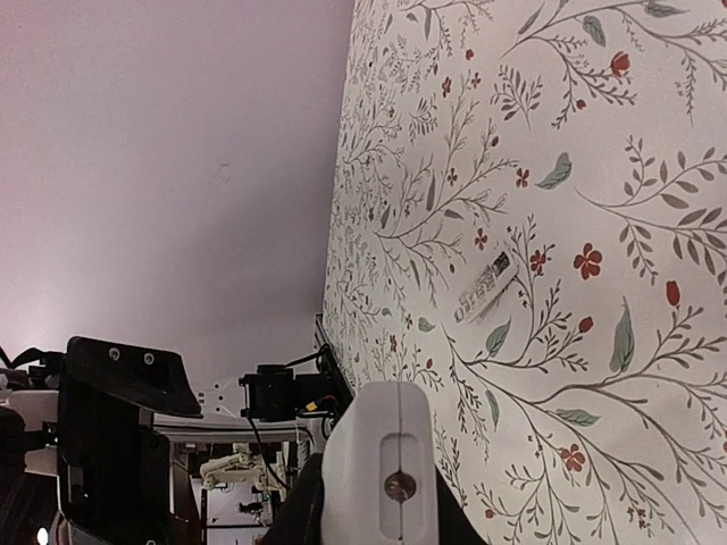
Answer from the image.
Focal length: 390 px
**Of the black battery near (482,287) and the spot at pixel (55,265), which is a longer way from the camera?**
the spot at pixel (55,265)

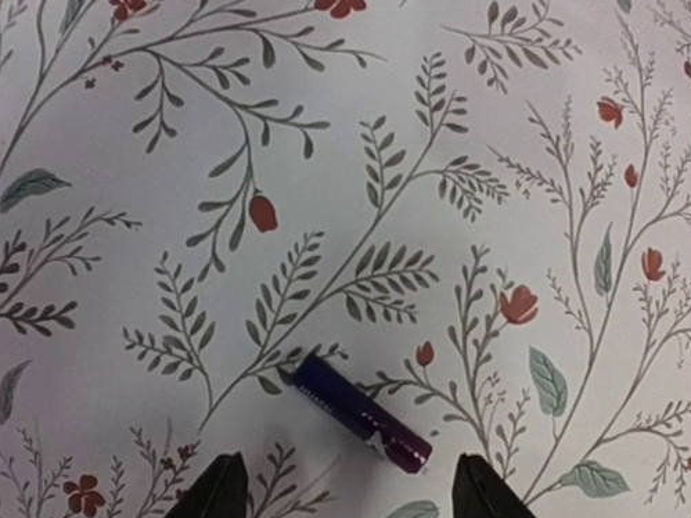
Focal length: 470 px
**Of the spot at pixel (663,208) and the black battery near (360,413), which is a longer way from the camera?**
the spot at pixel (663,208)

